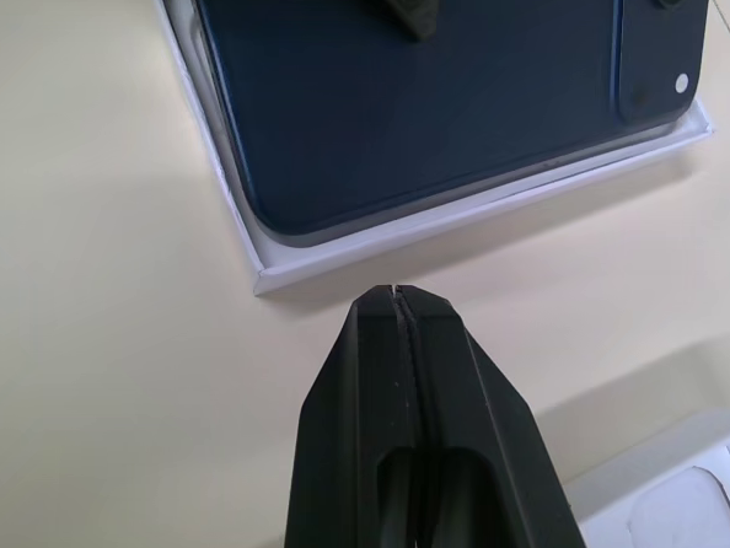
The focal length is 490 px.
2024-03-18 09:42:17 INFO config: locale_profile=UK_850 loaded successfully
Say how far the surface at (377,199) is from the white box near (456,219). (in cm) A rough figure will do.
3
I want the one farther from the camera, the surface at (380,401) or the surface at (272,106).
surface at (272,106)
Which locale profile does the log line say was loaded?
UK_850
Camera-to-white box near (456,219) range? (in cm) A rough figure will do.
15
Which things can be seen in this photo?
A phone-like device, white boxes, a black gripper and a pale surface
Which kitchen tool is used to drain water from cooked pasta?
A colander
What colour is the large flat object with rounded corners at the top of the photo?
It is dark navy blue.
what's the real distance the surface at (250,204) to the surface at (380,401)
(in cm) A rough figure will do.
8
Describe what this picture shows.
A black gripper points towards a dark blue, phone-like device resting in a shallow white box on a pale surface, with part of another white box at the lower right.
